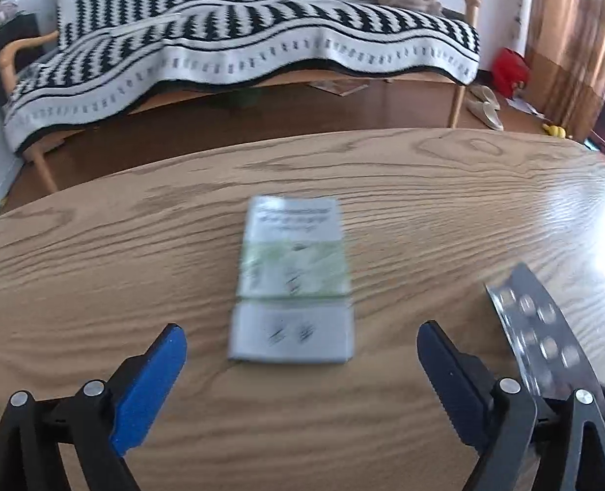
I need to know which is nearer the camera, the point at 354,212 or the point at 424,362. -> the point at 424,362
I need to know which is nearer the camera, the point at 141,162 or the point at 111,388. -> the point at 111,388
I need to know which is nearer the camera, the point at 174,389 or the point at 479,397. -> the point at 479,397
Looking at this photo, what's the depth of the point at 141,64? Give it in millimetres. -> 606 mm
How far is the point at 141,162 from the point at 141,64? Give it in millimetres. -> 469 mm
